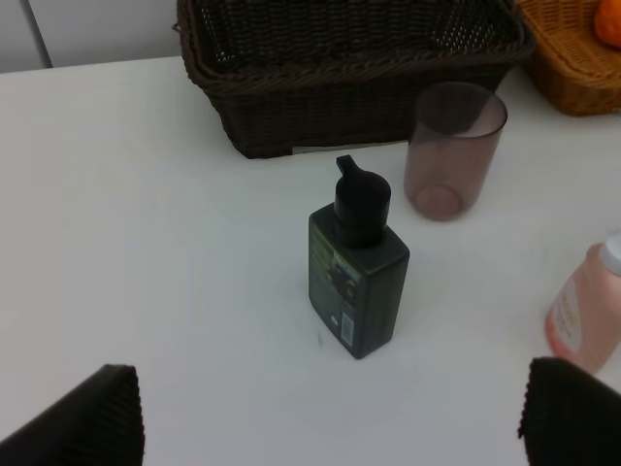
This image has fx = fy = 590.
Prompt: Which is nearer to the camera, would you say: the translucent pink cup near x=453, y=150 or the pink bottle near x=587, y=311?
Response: The pink bottle, it seems.

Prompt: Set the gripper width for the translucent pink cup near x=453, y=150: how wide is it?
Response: Close to 6.4 cm.

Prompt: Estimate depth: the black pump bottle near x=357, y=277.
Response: 34.1 cm.

